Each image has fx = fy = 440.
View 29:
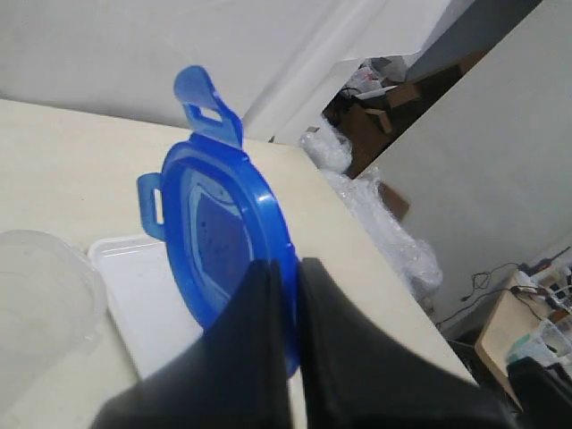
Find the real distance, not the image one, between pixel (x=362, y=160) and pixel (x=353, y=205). Approximately 3.9 feet.
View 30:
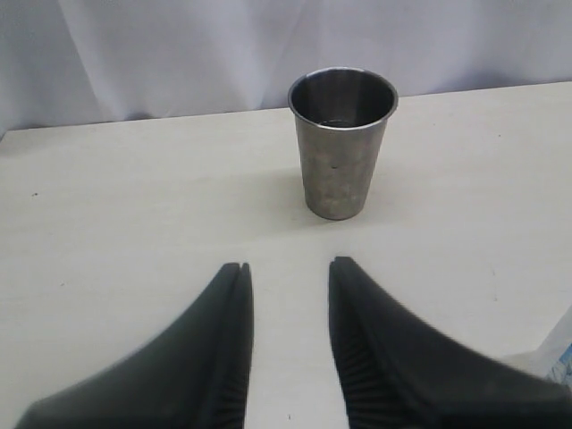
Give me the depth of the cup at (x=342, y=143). Approximately 1.1 feet.
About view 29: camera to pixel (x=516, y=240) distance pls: Approximately 7.1 feet.
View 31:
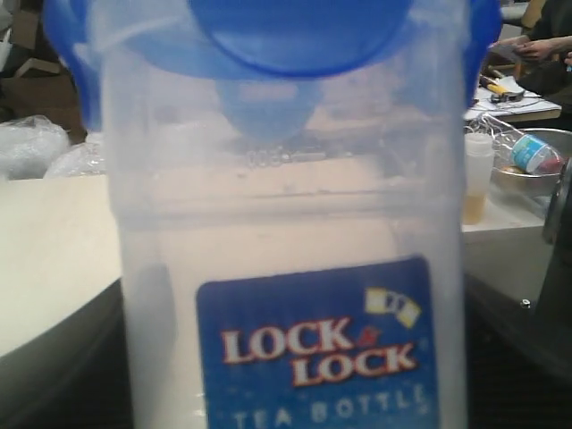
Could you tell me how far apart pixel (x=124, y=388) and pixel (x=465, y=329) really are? Approximately 0.2 feet.
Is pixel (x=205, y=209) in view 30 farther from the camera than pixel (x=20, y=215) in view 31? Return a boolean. False
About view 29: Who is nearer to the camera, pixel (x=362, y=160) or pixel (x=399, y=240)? Pixel (x=399, y=240).
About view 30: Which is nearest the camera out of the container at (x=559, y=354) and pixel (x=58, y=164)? The container at (x=559, y=354).
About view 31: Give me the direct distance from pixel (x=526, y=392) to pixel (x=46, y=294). Approximately 1.9 feet.
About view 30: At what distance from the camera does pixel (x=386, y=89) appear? Approximately 1.2 feet.
